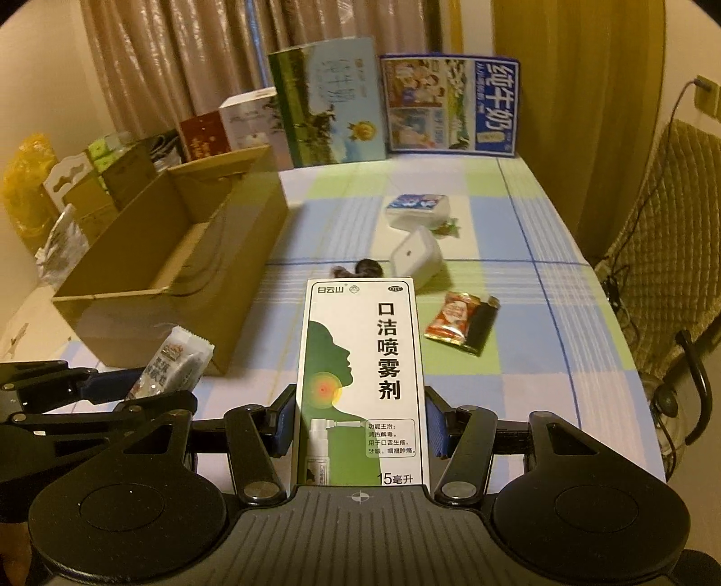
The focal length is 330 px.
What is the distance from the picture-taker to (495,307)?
1.179 feet

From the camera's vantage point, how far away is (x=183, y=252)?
1.735 ft

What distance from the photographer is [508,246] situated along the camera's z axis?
0.434 meters

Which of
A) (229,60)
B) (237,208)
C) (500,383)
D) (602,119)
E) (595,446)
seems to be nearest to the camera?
(595,446)

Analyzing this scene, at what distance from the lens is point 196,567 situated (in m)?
0.035

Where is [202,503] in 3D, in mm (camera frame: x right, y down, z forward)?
(-28, 35, 49)

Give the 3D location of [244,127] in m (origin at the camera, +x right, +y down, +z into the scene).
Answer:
(-0.243, -0.396, 0.615)

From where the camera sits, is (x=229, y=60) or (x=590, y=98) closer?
(x=590, y=98)

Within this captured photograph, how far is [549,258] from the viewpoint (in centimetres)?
40.9

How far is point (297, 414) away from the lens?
0.124m

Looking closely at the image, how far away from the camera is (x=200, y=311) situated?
0.982ft

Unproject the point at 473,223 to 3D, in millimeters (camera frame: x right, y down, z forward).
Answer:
(175, -135, 479)

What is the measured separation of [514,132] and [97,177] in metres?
1.362

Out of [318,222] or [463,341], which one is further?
[318,222]

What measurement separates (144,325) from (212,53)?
5.302ft

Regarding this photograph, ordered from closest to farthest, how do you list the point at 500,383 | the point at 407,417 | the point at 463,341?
the point at 407,417
the point at 500,383
the point at 463,341

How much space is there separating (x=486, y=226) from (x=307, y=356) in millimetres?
422

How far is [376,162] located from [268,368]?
19.80 inches

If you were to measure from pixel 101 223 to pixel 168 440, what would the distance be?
1.403 m

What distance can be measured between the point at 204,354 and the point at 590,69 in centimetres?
93.5

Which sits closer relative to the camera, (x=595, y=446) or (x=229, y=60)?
(x=595, y=446)

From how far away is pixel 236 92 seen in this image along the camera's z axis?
1.327 m

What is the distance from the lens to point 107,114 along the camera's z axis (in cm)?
132.7
